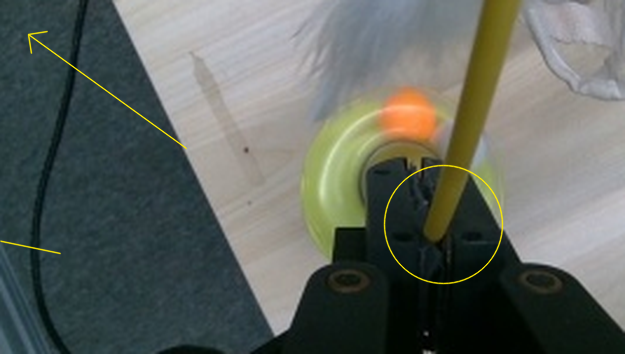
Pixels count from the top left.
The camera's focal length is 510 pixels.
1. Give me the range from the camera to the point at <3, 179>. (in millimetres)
~1041 mm
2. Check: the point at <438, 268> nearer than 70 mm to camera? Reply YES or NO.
NO
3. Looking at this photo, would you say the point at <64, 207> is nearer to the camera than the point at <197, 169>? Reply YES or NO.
NO
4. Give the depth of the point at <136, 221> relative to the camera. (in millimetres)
~1003 mm
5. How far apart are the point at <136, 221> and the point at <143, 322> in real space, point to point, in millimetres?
~194 mm
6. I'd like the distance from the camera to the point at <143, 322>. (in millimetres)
~1012 mm
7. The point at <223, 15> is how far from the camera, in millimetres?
~315 mm
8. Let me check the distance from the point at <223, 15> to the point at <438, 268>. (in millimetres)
~265 mm
